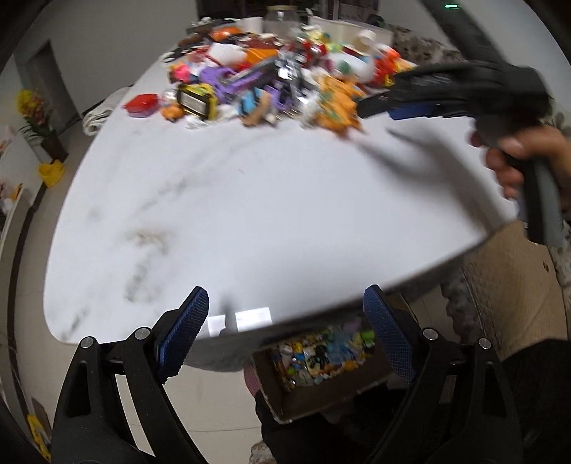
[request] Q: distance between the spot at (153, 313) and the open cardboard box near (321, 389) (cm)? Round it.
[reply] 58cm
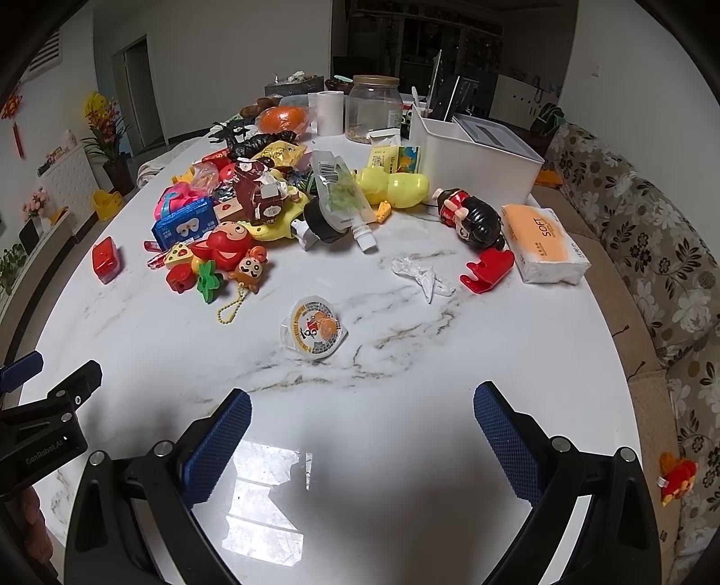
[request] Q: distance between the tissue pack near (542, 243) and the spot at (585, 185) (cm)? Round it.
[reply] 147cm
